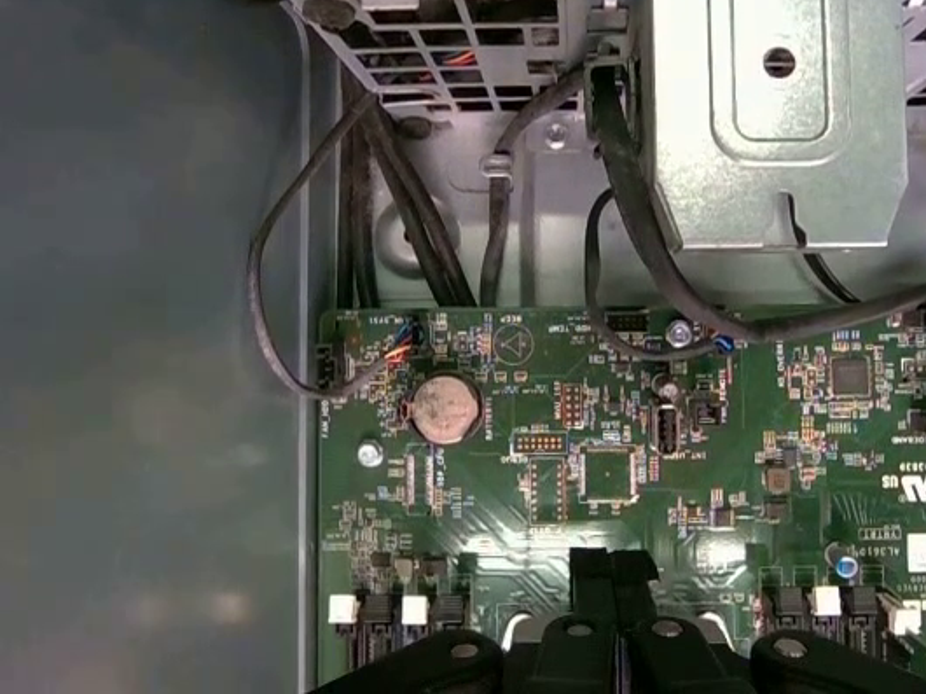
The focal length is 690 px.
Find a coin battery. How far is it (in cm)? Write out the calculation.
Location: (446, 408)
Edges: (419, 433), (471, 382)
Size in the image = √((471 − 419)² + (433 − 382)²) = 73 px
Real size ≈ 2.2 cm
Distance = focal length × real size / size in the image = 690 × 2.2 / 73 = 20.8 cm
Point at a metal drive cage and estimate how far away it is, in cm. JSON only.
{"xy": [769, 65], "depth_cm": 13.2}
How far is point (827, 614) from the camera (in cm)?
18.9
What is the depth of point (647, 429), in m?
0.209
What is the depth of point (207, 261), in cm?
15.5
